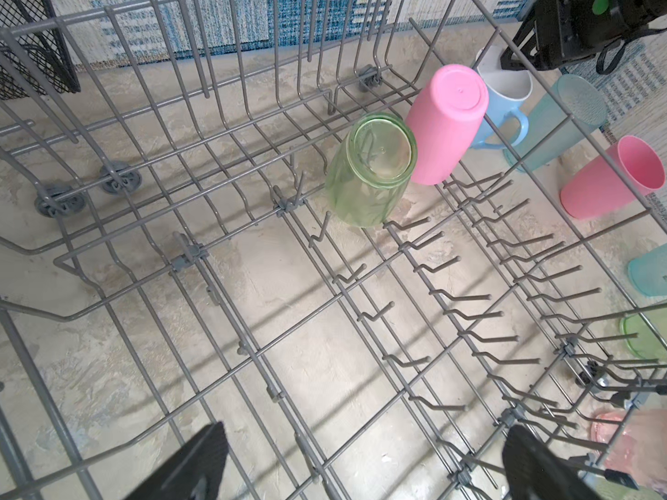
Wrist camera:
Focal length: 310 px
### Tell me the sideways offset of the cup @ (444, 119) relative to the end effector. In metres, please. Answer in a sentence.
The TCP must translate sideways to align with the cup @ (444, 119), by 0.078 metres right.

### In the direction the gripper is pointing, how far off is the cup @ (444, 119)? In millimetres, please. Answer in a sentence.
The along-axis distance from the fingertips to the cup @ (444, 119) works out to 249 millimetres.

